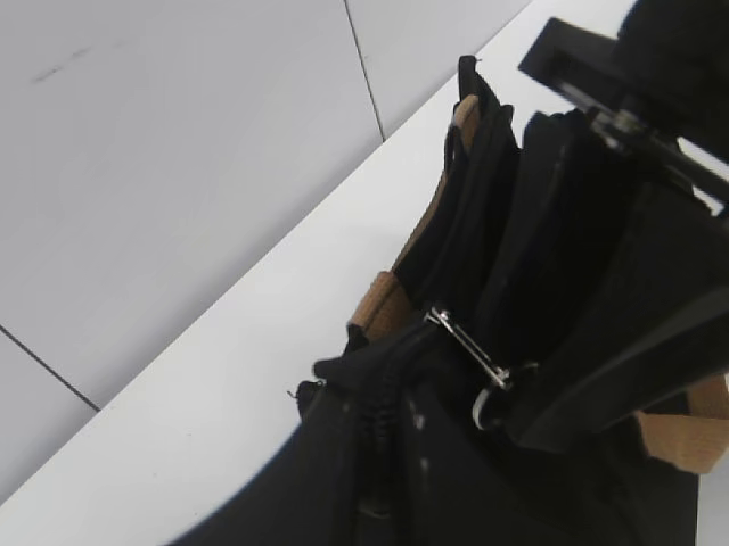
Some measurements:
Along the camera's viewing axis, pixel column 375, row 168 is 19.4 in out.
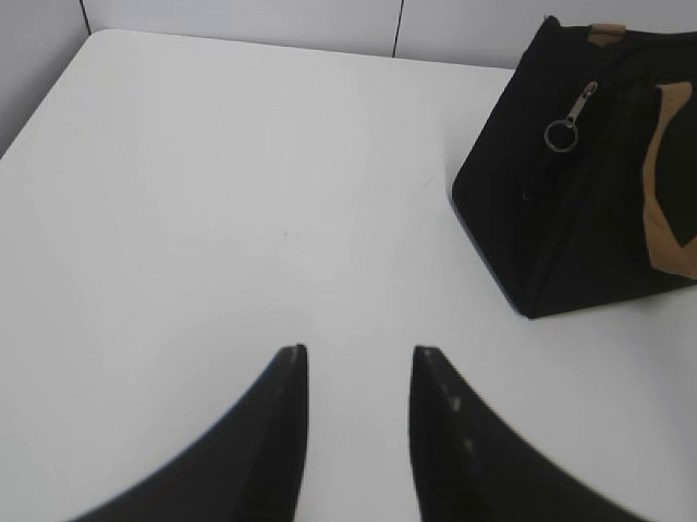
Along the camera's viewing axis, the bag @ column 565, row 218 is 14.2 in out.
